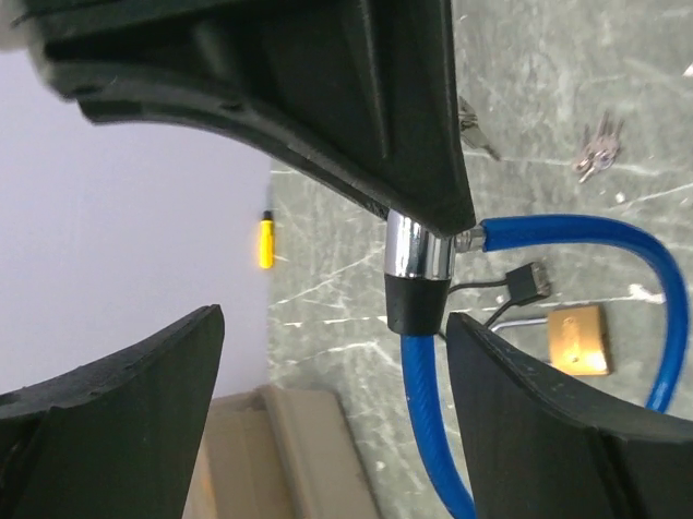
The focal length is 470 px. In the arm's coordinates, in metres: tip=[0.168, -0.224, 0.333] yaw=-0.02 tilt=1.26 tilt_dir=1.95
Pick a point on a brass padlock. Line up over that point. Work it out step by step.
Brass padlock: pixel (578, 354)
Spot straight below the gripper: (399, 323)
Offset right in the picture ≈ -0.068 m, after correcting for the viewing angle (in raw pixels, the point is right of the landing spot)
Offset up in the picture ≈ -0.012 m
Picture right, in the arm's axes = (cos(yaw), sin(yaw)) = (cos(-0.02), sin(-0.02)) = (1.000, -0.020)
Picture up, in the arm's axes = (-sin(yaw), cos(yaw)) = (0.020, 1.000)
Move = offset right × picture right + offset up × picture up = -0.068 × (1.000, -0.020) + (-0.012) × (0.020, 1.000) = (-0.068, -0.011) m
Goal = tip + move = (0.168, -0.224) + (-0.068, -0.011) = (0.100, -0.235) m
Distance to move = √((-0.068)² + (-0.011)²) = 0.069 m
Lined up already (within 0.02 m)? 0.069 ≥ 0.02, so no
